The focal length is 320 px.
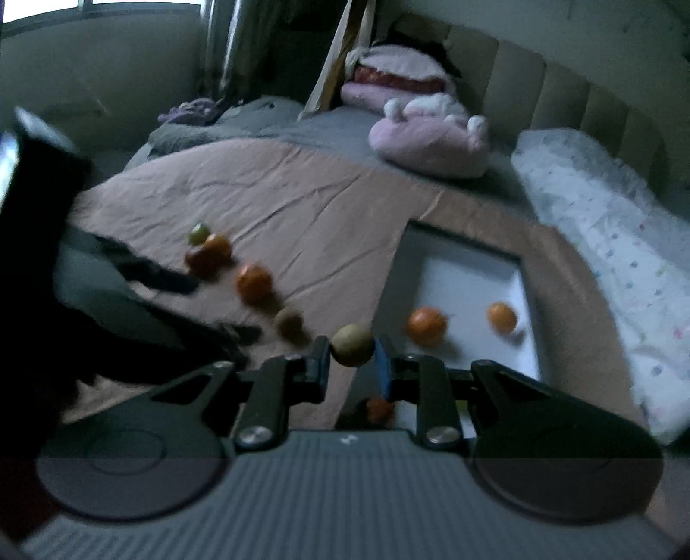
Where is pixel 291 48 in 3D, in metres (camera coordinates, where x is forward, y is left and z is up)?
(1.602, 0.352, 1.308)

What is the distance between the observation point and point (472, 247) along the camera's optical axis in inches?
16.55

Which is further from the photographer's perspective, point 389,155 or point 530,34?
point 530,34

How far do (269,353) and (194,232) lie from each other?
0.617 ft

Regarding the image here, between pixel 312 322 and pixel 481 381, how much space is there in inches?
9.35

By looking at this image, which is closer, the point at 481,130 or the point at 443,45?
the point at 481,130

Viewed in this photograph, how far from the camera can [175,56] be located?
1126 millimetres

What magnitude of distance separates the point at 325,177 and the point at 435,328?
1.258 ft

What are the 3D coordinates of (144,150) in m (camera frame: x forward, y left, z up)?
(0.889, 0.709, 0.391)

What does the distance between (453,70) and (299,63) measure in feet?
2.96

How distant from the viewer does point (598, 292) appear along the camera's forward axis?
0.44 m

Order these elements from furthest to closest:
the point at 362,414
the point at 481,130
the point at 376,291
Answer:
the point at 481,130, the point at 376,291, the point at 362,414

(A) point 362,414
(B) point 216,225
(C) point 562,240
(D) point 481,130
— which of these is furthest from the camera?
(D) point 481,130

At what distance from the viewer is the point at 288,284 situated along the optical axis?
340 mm

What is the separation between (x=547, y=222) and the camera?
65.5 cm

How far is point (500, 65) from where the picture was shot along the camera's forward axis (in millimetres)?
1471

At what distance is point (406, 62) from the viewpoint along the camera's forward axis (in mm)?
1160

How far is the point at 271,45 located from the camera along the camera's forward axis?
156.4cm

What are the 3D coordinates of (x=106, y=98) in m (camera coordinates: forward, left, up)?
(0.912, 1.018, 0.698)

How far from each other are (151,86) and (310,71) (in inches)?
36.49

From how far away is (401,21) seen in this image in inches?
60.06

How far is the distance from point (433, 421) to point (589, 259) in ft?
2.21

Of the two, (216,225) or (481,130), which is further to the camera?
(481,130)
